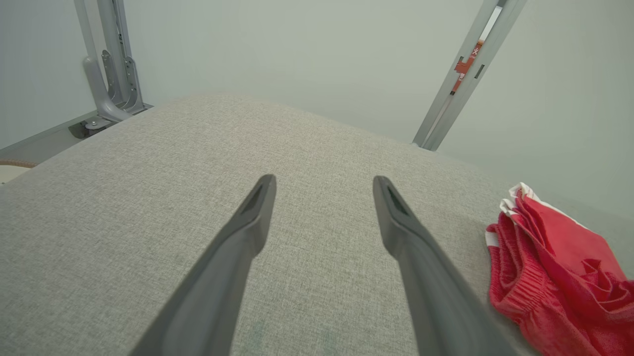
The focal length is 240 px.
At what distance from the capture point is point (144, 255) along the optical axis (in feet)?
0.600

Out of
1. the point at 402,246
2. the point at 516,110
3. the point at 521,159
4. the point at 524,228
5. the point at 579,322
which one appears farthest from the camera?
the point at 521,159

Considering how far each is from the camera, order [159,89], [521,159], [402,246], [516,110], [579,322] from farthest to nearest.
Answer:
[159,89] > [521,159] > [516,110] > [579,322] > [402,246]

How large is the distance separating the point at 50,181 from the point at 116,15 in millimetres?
800

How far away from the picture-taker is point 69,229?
186mm

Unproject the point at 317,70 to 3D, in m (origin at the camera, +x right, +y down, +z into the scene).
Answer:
(0.003, -0.287, 0.697)

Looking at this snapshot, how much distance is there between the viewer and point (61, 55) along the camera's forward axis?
2.056 ft

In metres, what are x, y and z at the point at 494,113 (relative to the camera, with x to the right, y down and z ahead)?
(0.479, -0.151, 0.639)

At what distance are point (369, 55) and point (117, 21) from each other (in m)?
0.801

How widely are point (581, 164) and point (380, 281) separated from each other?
834 millimetres

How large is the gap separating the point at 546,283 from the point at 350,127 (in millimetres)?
334

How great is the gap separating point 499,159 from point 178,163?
818mm

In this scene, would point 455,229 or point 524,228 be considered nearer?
point 524,228

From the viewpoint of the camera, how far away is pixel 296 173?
286 millimetres

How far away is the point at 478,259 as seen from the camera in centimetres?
23.8

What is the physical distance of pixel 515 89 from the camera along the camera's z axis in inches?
23.49

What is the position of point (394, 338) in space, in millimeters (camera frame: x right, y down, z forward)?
(56, 123, 171)

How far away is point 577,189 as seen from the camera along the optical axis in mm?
688

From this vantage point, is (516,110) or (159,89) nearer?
(516,110)

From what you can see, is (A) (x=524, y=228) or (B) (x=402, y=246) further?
(A) (x=524, y=228)

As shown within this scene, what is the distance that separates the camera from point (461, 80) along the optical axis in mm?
622

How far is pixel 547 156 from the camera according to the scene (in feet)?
2.170

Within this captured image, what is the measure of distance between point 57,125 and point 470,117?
118.7 cm
